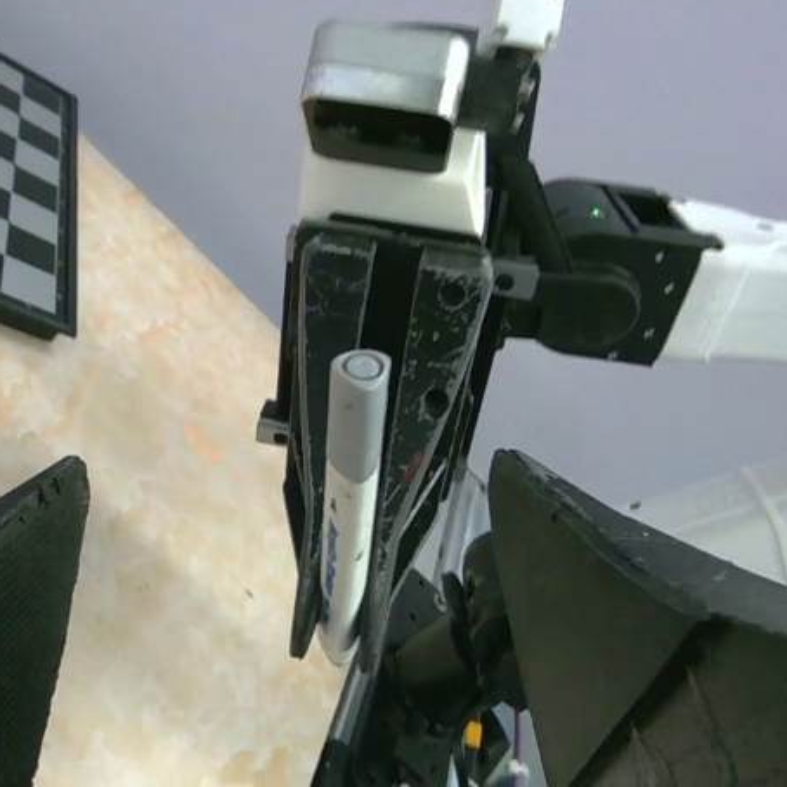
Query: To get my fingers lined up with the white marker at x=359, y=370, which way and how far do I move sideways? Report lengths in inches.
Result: 0.6 in right.
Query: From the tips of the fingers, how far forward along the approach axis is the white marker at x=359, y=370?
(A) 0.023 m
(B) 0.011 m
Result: A
